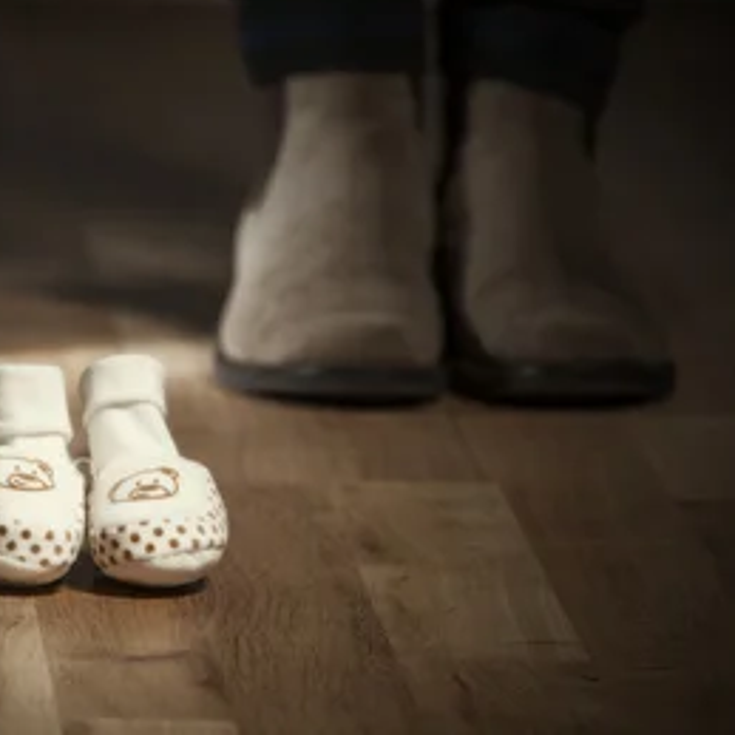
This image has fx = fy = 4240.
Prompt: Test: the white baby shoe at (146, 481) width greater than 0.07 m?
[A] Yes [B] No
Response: [B] No

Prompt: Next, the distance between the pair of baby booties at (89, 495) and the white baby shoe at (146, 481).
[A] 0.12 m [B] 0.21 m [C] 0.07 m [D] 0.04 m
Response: [D] 0.04 m

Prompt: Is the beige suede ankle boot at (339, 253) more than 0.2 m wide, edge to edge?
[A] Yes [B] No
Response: [B] No

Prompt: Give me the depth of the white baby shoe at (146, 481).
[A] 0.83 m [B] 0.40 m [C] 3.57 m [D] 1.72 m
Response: [D] 1.72 m

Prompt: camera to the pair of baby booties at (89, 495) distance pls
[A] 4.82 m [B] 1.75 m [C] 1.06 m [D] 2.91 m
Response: [B] 1.75 m

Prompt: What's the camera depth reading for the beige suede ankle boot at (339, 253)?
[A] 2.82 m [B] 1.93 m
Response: [B] 1.93 m

